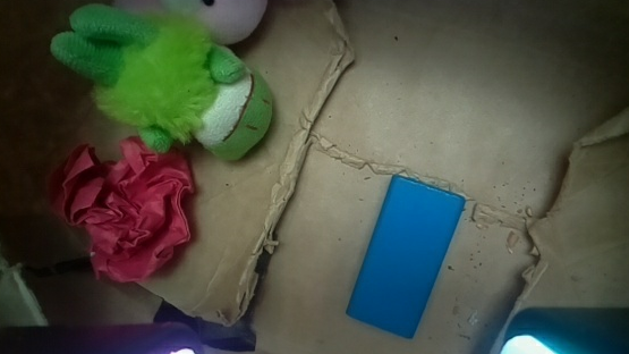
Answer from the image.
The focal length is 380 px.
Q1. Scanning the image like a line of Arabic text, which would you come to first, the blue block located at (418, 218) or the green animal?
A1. the blue block

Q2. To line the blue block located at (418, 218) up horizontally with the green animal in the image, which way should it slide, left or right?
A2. left

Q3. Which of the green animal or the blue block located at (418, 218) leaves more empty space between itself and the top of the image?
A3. the blue block

